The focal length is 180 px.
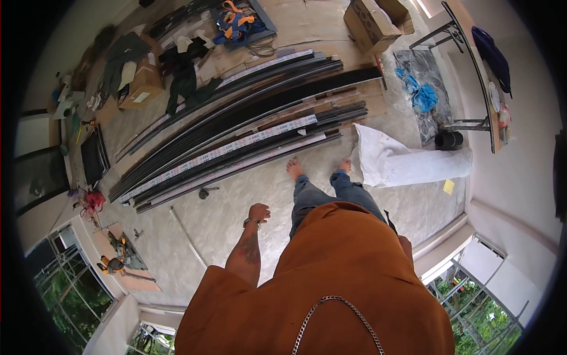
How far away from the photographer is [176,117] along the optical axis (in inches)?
47.50

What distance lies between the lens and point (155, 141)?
126.0cm

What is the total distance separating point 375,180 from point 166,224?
187.9cm

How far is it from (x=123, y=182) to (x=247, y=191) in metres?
1.30

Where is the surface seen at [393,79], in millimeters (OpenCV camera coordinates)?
(895, -847, 1240)

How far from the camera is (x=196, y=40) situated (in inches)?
40.99

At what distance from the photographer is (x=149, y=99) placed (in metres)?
1.16

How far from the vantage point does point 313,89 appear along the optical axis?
1245 millimetres

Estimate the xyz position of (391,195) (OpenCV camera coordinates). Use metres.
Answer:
(0.955, 0.189, 1.534)

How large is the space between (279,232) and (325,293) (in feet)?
4.44

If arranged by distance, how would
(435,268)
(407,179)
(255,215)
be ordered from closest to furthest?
(255,215)
(407,179)
(435,268)

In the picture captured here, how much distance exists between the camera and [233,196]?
1401 millimetres

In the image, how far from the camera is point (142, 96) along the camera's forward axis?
1.00 meters

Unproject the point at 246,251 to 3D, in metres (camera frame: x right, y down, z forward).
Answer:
(-0.123, 0.207, 0.459)

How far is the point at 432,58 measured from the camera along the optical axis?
1164mm

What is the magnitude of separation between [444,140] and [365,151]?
93.7 centimetres

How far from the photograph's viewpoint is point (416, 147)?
1.34 meters

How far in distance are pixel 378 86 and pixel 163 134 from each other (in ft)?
6.15

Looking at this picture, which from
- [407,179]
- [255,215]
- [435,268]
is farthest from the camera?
[435,268]

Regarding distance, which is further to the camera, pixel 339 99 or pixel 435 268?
pixel 435 268

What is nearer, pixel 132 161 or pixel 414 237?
pixel 132 161

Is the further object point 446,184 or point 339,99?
point 446,184

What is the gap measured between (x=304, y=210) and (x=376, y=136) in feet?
3.22
